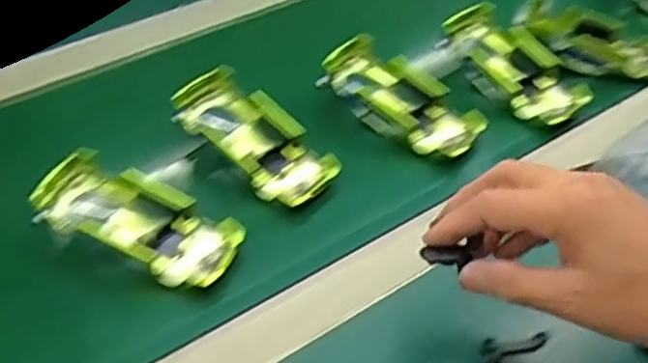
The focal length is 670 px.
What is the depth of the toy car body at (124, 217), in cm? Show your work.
Edge pixels: (44, 175), (229, 266)
Real size ≈ 14.0 cm
Size in pixels = √((229 − 44)² + (266 − 175)²) = 206 px
Distance = focal length × real size ÷ size in pixels = 670 × 14.0 ÷ 206 = 45.5 cm
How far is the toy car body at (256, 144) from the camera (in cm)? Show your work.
Edge pixels: (190, 81), (317, 195)
Real size ≈ 13.1 cm
Size in pixels = √((317 − 190)² + (195 − 81)²) = 171 px
Distance = focal length × real size ÷ size in pixels = 670 × 13.1 ÷ 171 = 51.3 cm
